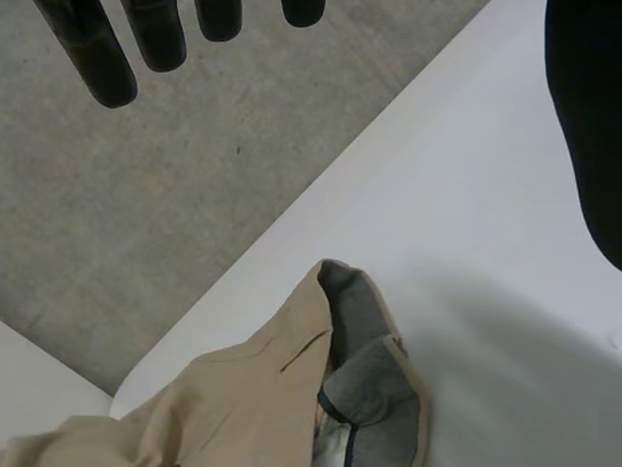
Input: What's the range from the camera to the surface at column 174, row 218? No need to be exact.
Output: The surface at column 174, row 218 sits about 68 centimetres away.
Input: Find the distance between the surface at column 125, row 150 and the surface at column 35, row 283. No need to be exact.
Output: roughly 20 centimetres
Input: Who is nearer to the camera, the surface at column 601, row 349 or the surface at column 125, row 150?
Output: The surface at column 601, row 349, I think.
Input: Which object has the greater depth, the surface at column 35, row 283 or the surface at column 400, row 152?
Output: The surface at column 35, row 283, by depth.
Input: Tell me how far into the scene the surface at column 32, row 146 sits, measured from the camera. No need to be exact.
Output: It's 62 centimetres away.
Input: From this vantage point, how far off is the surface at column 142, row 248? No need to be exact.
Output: Roughly 68 centimetres from the viewpoint.
